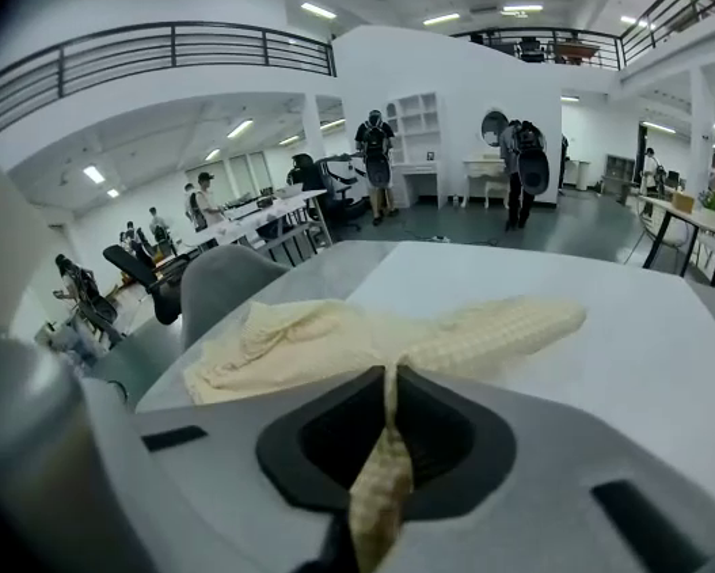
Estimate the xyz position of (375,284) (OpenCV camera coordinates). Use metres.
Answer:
(0.034, -0.004, 0.393)

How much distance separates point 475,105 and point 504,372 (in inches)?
150.90

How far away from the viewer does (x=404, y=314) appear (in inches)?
12.09

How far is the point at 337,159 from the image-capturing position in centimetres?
302.3

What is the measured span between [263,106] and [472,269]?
5252 millimetres

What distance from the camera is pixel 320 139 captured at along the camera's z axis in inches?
134.09

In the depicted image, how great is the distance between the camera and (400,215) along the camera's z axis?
307.1cm

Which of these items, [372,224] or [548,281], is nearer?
[548,281]

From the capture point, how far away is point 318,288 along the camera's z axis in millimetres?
427

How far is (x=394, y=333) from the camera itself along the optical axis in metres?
0.264

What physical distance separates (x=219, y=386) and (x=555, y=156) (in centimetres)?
408.2

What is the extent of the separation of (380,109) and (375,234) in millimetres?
2582

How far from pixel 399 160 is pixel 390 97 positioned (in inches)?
47.63

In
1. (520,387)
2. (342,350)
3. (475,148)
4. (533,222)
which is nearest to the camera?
(520,387)

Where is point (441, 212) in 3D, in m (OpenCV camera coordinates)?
(1.283, -1.140, 2.846)

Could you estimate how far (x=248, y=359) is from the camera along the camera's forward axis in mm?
275

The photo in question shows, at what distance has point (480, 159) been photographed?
2542 millimetres

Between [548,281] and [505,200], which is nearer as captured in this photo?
[548,281]

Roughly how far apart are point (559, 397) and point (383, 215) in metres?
3.355

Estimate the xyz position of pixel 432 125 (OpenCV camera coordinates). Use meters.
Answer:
(1.163, -2.670, 2.644)

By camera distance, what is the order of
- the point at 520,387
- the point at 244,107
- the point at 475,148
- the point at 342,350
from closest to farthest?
the point at 520,387, the point at 342,350, the point at 475,148, the point at 244,107

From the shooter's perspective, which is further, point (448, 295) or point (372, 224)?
point (372, 224)

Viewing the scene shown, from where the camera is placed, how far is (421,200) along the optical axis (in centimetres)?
361.2
